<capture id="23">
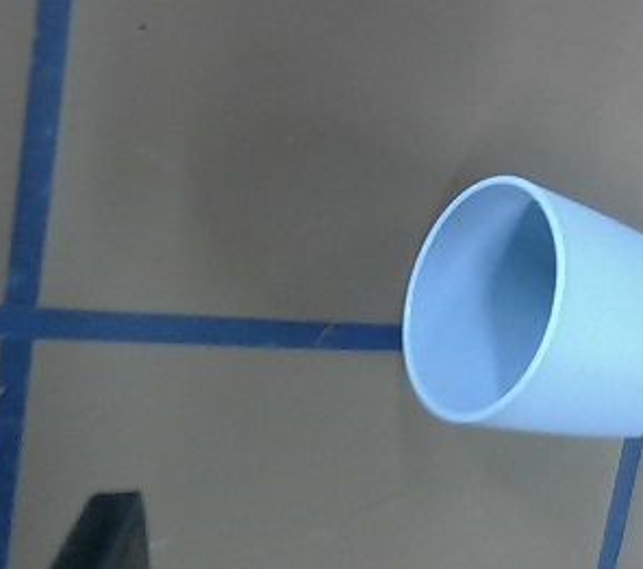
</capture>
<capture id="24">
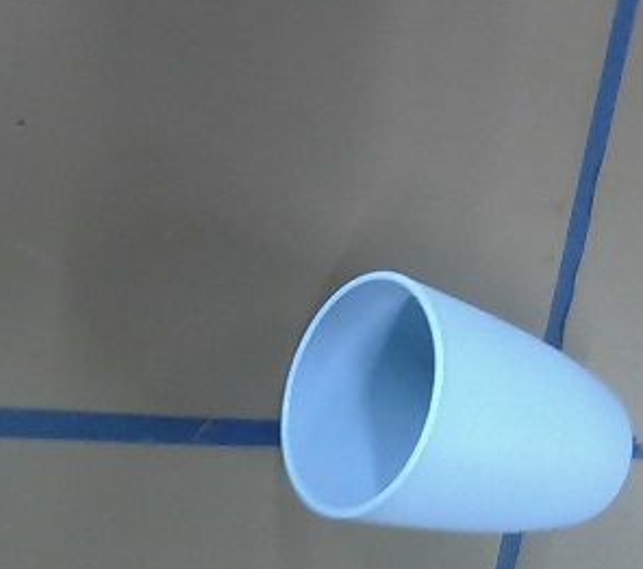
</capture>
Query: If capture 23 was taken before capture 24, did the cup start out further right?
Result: Yes.
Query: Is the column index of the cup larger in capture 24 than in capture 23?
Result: No.
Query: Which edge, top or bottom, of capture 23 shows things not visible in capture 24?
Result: Bottom.
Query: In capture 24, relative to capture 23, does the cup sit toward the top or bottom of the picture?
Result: Bottom.
